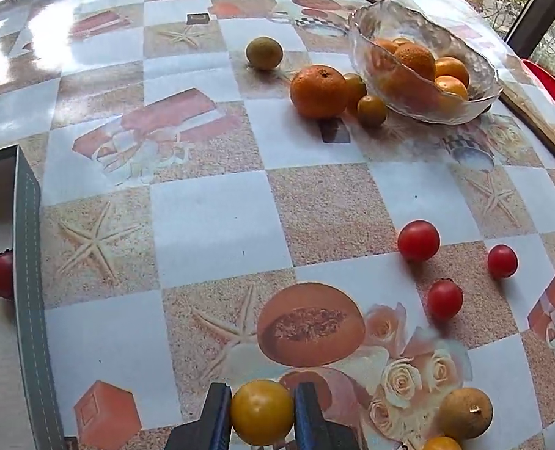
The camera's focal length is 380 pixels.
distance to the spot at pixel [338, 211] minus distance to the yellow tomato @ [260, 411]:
11.1 cm
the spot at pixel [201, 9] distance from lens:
31.9 cm
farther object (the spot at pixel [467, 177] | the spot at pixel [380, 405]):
the spot at pixel [467, 177]
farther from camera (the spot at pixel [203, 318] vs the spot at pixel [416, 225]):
the spot at pixel [416, 225]
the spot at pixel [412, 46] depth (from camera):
22.6 cm
